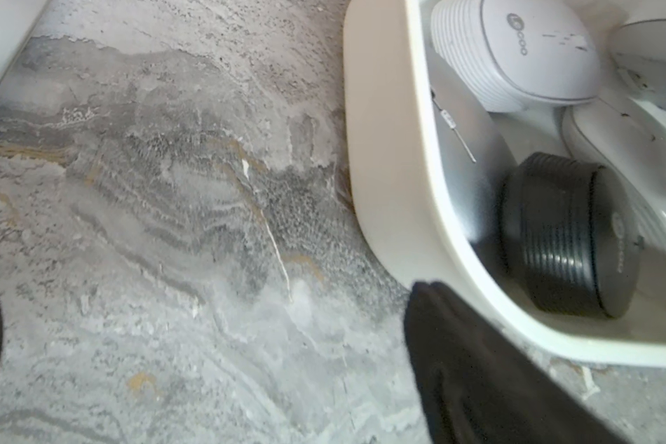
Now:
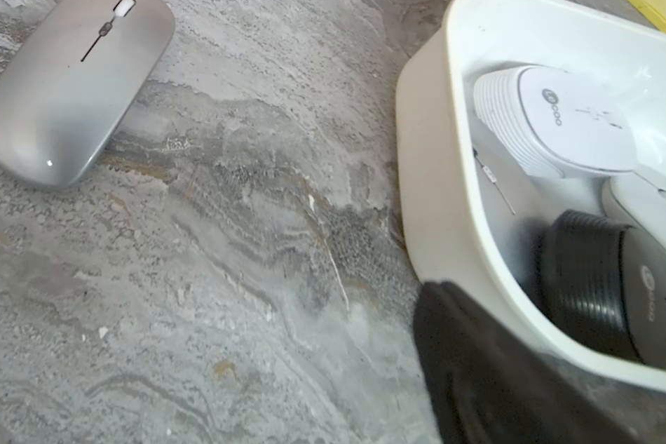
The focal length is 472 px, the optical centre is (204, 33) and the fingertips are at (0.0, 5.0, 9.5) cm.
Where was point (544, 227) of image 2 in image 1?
[507, 172]
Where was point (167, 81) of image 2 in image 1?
[61, 35]
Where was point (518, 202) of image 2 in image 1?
[477, 145]
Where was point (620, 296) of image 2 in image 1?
[590, 247]
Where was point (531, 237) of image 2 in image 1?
[491, 185]
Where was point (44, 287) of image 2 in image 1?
out of view
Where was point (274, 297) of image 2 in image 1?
[201, 287]
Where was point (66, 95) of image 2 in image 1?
out of view
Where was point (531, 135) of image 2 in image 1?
[494, 67]
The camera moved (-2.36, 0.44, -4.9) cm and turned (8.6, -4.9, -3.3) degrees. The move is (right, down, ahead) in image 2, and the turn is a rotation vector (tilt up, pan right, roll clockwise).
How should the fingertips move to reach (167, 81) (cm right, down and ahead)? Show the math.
Match in image 1: (61, 35)
Lens distortion: small
With the camera's turn undone = (61, 35) rotated by (-8.6, 4.9, 3.3) degrees = (101, 99)
Parallax in x = 101 - 167 = -66 px
Pixels from centre = 101 - 204 = -103 px
Depth = (focal length * move right - pixels from centre * move ahead) / parallax = (472 * (-2.36) - (-103) * (-4.9)) / (-66) = (-1113.92 - 504.7) / (-66) = -1618.62 / (-66) = 24.5 cm
Right of the camera ~ -1.9 cm
Down from the camera ~ 2.3 cm
Offset = (right, down, depth) - fingertips = (-1.9, 2.3, 24.5) - (0.0, 5.0, 9.5) = (-1.9, -2.7, 15.0) cm
Would the fingertips close on that exact spot? no
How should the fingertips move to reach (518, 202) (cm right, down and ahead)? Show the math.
Match in image 1: (477, 145)
Lens distortion: small, but non-square pixels can throw off triangulation
Estimated depth ~ 23.4 cm
Right of the camera ~ 15.6 cm
Down from the camera ~ 7.8 cm
Offset = (right, down, depth) - fingertips = (15.6, 7.8, 23.4) - (0.0, 5.0, 9.5) = (15.6, 2.8, 13.9) cm
Would the fingertips close on that exact spot? no
